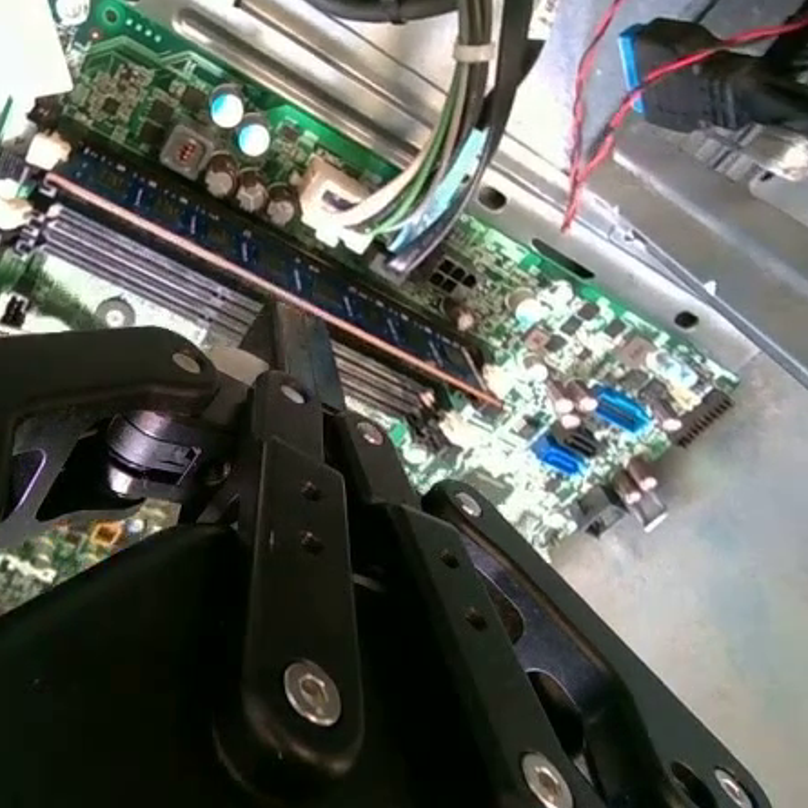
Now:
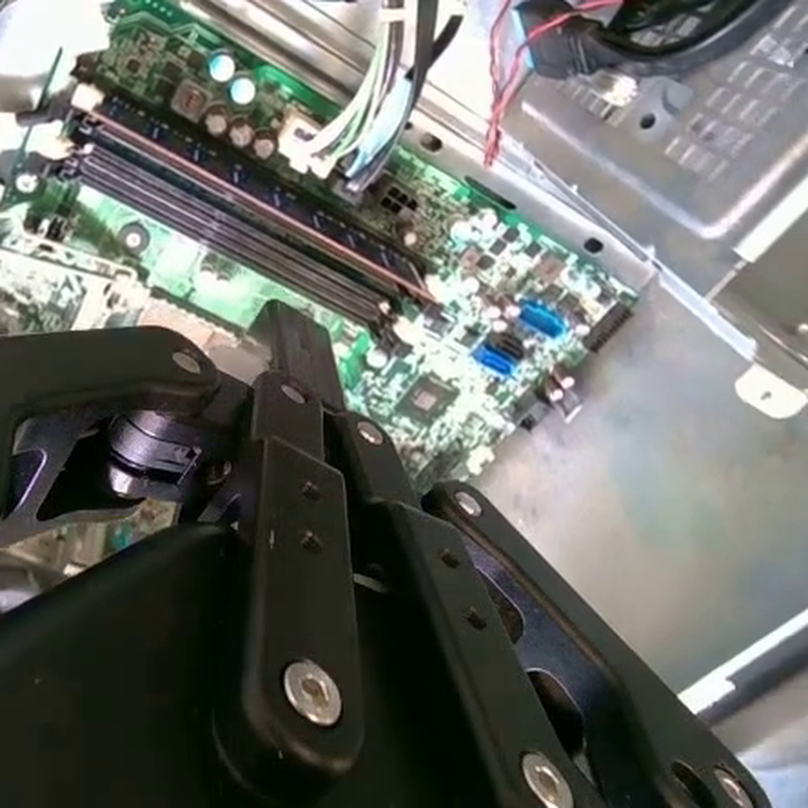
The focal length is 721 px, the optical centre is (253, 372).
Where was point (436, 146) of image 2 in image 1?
[498, 202]
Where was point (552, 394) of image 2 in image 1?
[628, 496]
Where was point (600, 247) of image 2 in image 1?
[694, 322]
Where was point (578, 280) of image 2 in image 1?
[670, 367]
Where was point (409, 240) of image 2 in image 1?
[464, 323]
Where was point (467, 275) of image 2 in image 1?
[532, 359]
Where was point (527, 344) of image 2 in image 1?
[599, 435]
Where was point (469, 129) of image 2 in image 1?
[540, 181]
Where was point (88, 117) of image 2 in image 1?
[49, 176]
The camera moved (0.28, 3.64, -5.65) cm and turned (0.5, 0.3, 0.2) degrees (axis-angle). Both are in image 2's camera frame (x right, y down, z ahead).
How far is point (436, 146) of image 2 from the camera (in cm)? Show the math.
Match in image 1: (498, 202)
Lens distortion: small
Without the rotation = (498, 202) rotated by (-0.5, -0.3, -0.2) degrees = (493, 208)
Parallax in y = 208 - 146 = 62 px
Pixels from centre = 208 - 372 = -164 px
Depth = (focal length * move down - pixels from centre * move ahead) / parallax = (721 * 3.64 - (-164) * (-5.65)) / 62 = (2624.44 - 926.6) / 62 = 1697.84 / 62 = 27.4 cm
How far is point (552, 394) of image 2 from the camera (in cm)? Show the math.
Match in image 1: (628, 496)
Lens distortion: small
Without the rotation = (628, 496) rotated by (-0.5, -0.3, -0.2) degrees = (624, 501)
Parallax in y = 501 - 394 = 107 px
Pixels from centre = 501 - 372 = 129 px
Depth = (focal length * move down - pixels from centre * move ahead) / parallax = (721 * 3.64 - 129 * (-5.65)) / 107 = (2624.44 - (-728.85)) / 107 = 3353.29 / 107 = 31.3 cm
